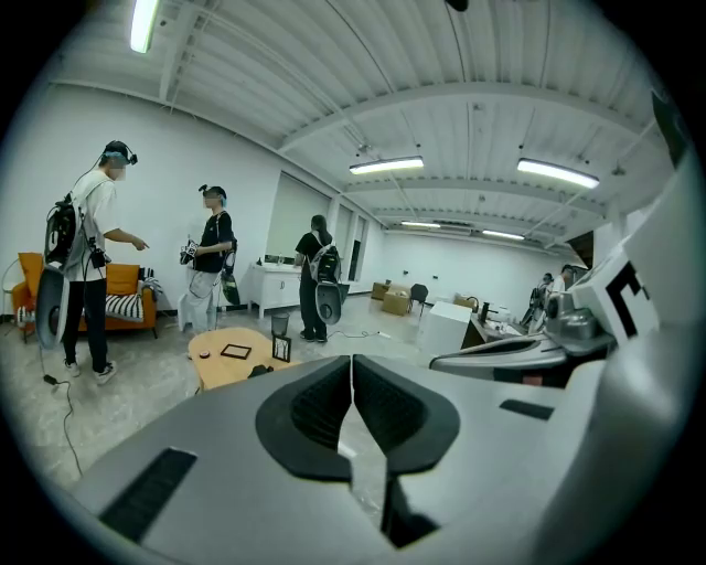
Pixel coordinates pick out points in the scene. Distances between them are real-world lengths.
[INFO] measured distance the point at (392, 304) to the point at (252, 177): 3.70 m
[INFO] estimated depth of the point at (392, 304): 3.82 m
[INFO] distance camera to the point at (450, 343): 1.93 m
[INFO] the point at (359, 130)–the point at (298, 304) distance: 2.83 m
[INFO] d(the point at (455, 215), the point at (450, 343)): 3.45 m
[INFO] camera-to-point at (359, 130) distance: 1.80 m
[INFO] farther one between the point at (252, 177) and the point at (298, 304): The point at (298, 304)
